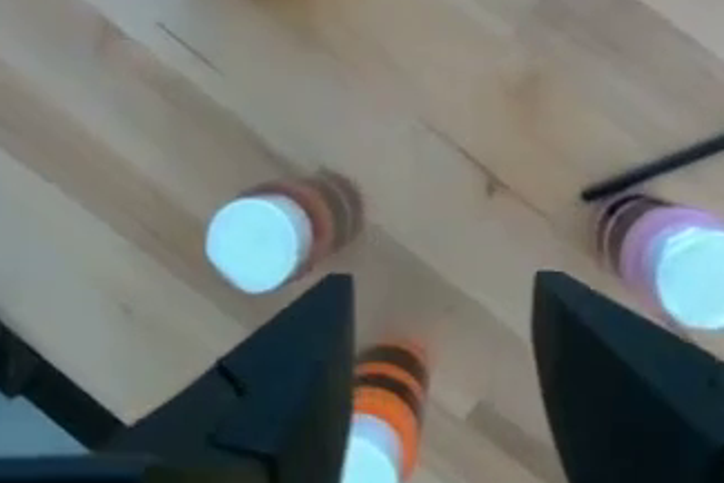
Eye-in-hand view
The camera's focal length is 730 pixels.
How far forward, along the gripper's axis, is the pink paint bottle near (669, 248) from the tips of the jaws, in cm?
I'd say 7.8 cm.
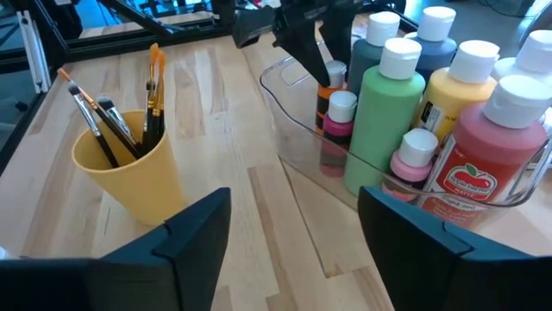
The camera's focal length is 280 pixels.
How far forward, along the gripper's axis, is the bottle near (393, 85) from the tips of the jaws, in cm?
I'd say 12.7 cm.
